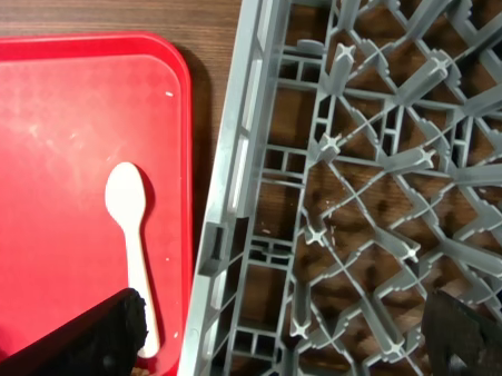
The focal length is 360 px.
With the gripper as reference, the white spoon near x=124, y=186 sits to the left.
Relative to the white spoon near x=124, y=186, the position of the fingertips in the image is lower.
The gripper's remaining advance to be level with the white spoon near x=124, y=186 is 0.193 meters.
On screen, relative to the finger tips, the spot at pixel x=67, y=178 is higher.
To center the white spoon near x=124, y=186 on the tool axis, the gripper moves 0.132 meters left and 0.061 meters down.
